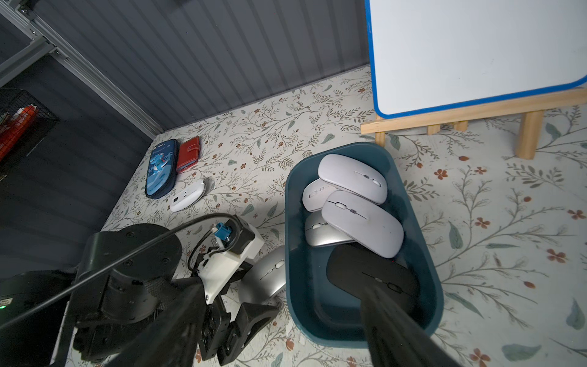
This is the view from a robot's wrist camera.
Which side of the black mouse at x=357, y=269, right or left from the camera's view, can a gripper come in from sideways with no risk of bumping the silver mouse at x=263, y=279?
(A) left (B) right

B

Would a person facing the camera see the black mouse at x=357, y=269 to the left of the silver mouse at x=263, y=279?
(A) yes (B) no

A

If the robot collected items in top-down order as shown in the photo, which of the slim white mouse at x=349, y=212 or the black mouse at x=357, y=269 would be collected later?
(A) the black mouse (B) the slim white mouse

A

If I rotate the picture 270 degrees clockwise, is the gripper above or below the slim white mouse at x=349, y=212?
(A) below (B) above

A

